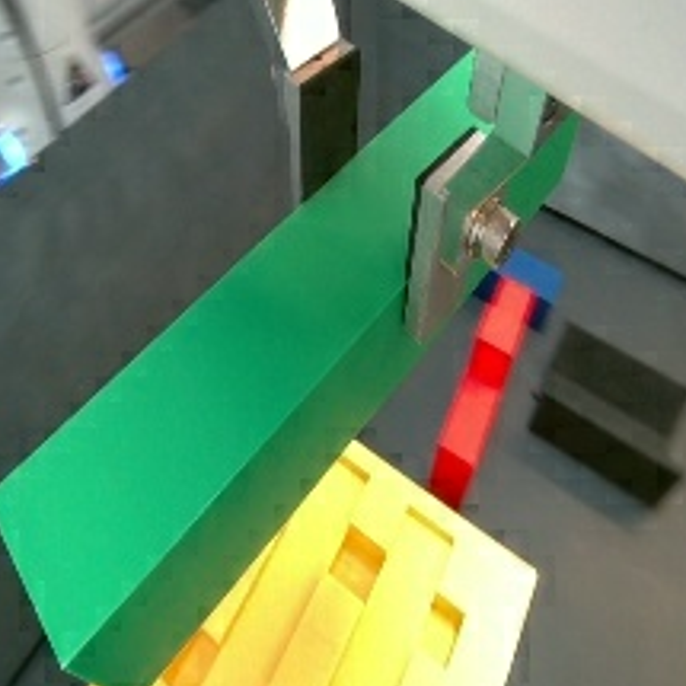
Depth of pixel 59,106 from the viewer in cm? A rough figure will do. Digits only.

52

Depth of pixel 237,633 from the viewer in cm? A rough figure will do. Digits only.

34

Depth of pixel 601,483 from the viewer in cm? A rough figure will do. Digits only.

44

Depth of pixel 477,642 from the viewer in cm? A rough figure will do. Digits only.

33

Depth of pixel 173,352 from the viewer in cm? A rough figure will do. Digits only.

13

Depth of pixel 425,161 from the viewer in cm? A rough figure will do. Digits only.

17

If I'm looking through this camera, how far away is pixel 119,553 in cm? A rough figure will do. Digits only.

11

